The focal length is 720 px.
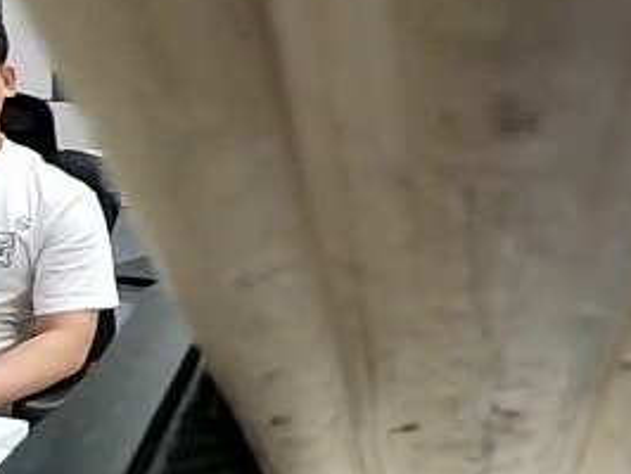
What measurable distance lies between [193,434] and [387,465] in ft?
0.06

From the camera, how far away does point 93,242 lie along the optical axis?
137.6cm

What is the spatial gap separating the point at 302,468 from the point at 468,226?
3.5 cm

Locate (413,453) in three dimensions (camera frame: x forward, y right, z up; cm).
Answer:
(6.7, 0.9, -2.0)

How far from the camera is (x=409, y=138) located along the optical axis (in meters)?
0.04

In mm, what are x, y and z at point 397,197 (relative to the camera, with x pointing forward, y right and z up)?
(47, 5, 3)

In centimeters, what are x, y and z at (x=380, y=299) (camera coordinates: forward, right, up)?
(5.4, 0.5, -0.5)

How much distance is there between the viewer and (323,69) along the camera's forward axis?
0.04 metres

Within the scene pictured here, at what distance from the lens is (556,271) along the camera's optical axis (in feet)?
0.16

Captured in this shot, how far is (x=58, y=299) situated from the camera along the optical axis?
131.7cm

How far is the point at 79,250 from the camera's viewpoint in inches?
53.22

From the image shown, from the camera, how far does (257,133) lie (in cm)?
4.6

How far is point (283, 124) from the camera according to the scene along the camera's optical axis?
1.77 inches

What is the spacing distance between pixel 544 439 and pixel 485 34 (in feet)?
0.13

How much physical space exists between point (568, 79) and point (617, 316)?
0.02m

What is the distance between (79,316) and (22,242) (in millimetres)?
154

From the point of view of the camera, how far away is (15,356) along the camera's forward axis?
4.077ft
